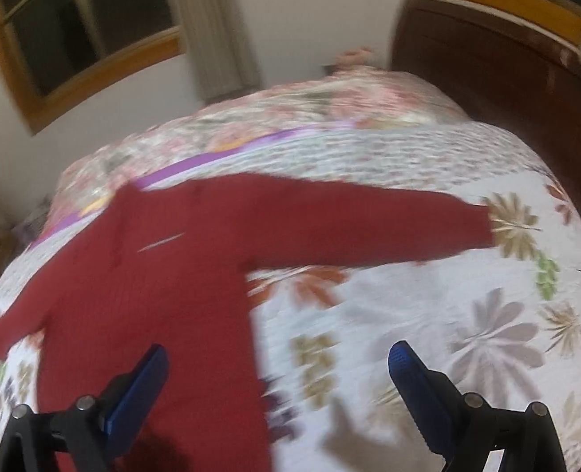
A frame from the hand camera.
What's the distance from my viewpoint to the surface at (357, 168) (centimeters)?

43

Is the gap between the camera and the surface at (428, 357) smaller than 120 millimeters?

no

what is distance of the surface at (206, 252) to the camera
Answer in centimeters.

38

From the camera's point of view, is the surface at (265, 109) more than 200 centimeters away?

no

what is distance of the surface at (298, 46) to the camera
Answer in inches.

59

